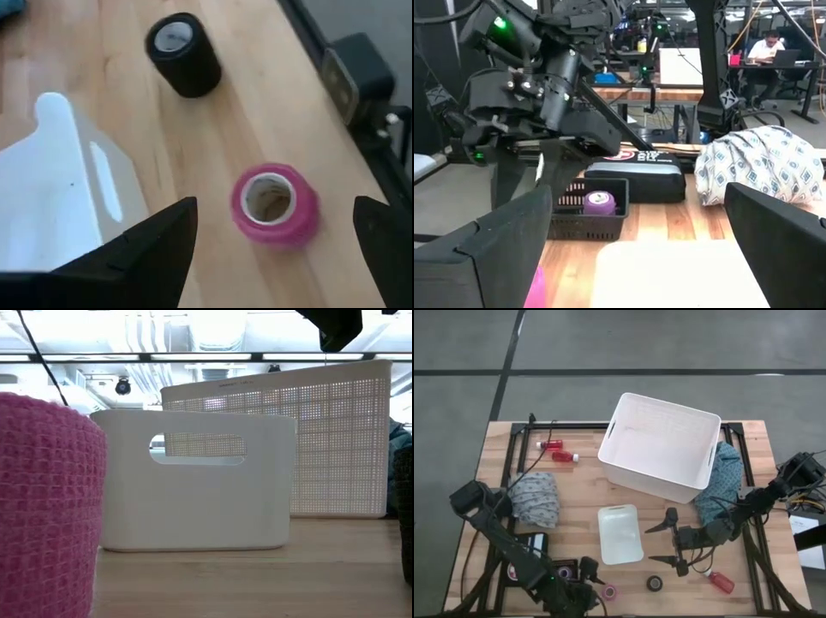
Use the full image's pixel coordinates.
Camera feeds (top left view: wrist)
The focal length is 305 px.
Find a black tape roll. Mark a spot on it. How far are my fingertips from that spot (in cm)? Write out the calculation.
Where the fingertips would meet: pixel (278, 207), depth ≈ 11.0 cm
Black tape roll: pixel (183, 54), depth ≈ 22.4 cm
Ahead = object depth - fingertip depth = 22.4 - 11.0 = 11.4 cm
Right of the fingertips ≈ -5.9 cm
Down from the fingertips ≈ -9.3 cm
Total distance = sqrt(ahead^2 + right^2 + down^2) = sqrt(11.4^2 + (-5.9)^2 + (-9.3)^2) = 15.9 cm
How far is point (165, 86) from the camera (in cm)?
28.1
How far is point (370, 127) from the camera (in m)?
0.208
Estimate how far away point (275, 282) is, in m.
0.198
